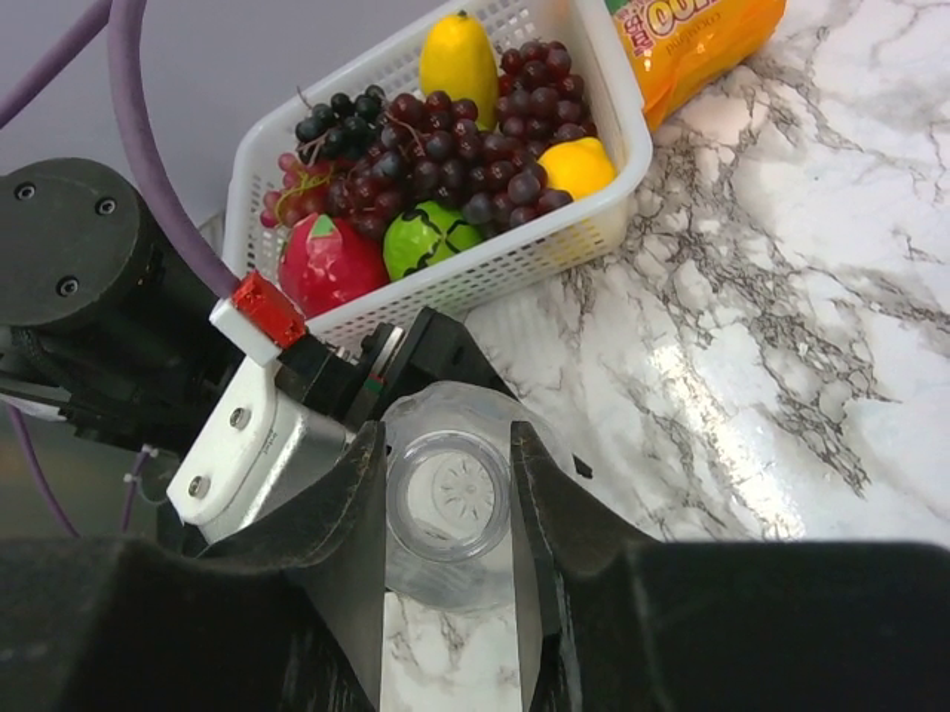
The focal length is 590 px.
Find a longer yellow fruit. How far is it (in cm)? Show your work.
Pixel: (457, 60)
Edge pixels: (420, 71), (496, 71)
Size in the image = 496 - 420 = 76 px
True size ≈ 6.2 cm
Distance from the camera = focal length · true size / size in the image = 590 · 6.2 / 76 = 48.1 cm
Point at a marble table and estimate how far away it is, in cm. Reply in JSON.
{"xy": [772, 297], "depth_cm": 37.8}
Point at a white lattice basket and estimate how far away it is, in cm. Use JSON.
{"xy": [520, 252], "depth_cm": 39.2}
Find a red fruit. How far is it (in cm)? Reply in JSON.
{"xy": [330, 264], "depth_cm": 45.0}
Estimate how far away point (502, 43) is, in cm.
50.1
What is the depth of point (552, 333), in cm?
44.4
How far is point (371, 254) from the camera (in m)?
0.46
